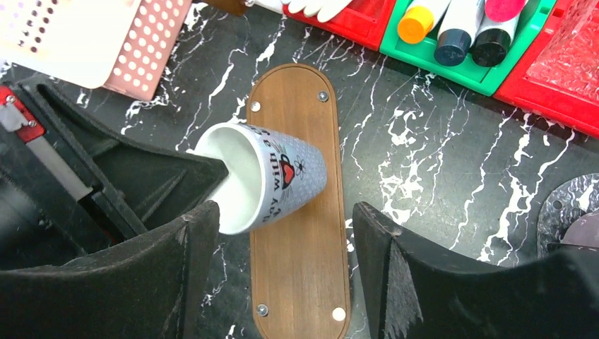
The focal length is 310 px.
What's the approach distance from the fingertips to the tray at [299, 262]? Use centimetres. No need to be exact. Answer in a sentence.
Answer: Only counting the approach direction, the tray at [299, 262] is forward of the fingertip plane by 5 cm.
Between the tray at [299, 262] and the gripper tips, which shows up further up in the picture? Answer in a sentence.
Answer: The gripper tips are further up in the picture.
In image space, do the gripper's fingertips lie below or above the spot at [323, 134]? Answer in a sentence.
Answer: In the camera image, the gripper's fingertips are below the spot at [323, 134].
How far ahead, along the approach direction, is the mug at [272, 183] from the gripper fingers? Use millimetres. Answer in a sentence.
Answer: Looking down the gripper's axis, the fingertips are behind the mug at [272, 183] by 24 mm.
